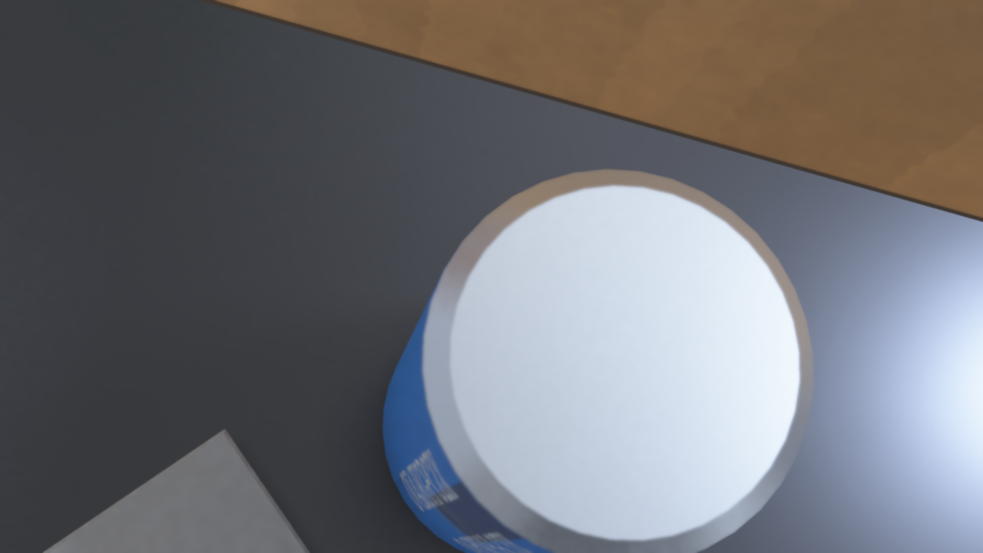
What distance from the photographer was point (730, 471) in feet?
0.72

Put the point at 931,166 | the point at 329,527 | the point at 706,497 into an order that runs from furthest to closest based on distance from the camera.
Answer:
the point at 931,166, the point at 329,527, the point at 706,497

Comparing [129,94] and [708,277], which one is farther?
[129,94]

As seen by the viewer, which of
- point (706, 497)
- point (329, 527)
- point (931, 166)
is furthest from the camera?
point (931, 166)

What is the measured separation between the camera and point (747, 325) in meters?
0.23

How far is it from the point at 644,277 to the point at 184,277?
0.15m

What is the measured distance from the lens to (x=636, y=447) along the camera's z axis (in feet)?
0.72

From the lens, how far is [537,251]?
0.22m

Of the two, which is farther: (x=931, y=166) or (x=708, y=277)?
(x=931, y=166)

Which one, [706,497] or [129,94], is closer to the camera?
[706,497]

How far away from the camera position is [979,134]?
915mm

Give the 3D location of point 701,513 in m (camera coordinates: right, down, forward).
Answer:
(0.034, 0.038, 0.218)

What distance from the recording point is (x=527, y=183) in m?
0.35

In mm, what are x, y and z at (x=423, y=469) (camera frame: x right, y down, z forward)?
(-13, 37, 258)

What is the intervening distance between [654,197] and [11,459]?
179 mm

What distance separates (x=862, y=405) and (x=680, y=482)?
5.90 inches

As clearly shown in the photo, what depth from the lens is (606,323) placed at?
8.75 inches

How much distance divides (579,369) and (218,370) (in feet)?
0.46

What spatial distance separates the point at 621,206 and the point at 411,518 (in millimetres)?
133

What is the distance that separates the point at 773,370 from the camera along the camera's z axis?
22.4cm

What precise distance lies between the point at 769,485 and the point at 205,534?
134 mm

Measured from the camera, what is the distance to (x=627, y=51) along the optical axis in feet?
3.04

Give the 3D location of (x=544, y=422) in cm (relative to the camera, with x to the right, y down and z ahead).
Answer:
(0.8, 2.3, 21.8)
